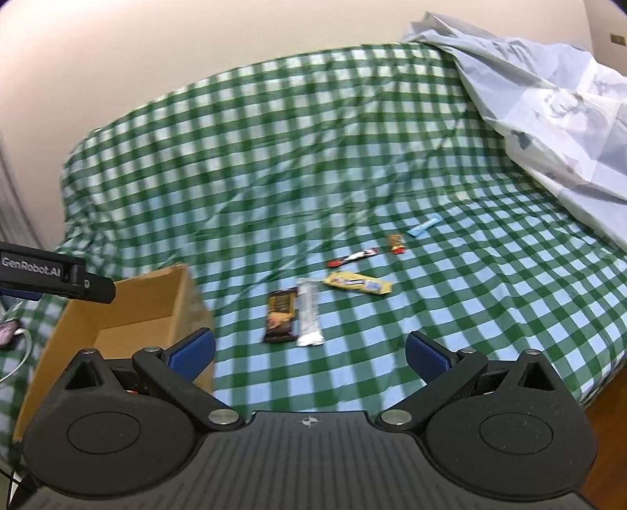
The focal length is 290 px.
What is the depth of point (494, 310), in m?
0.397
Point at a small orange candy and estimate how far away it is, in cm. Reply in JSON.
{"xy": [396, 243], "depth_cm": 58.9}
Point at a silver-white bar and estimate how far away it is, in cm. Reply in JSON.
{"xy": [308, 316], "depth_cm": 47.7}
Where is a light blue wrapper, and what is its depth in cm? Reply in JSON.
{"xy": [422, 226], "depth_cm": 62.2}
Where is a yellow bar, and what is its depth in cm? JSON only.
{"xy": [357, 283], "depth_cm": 50.6}
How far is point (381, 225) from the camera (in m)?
0.663
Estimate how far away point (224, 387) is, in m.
0.398
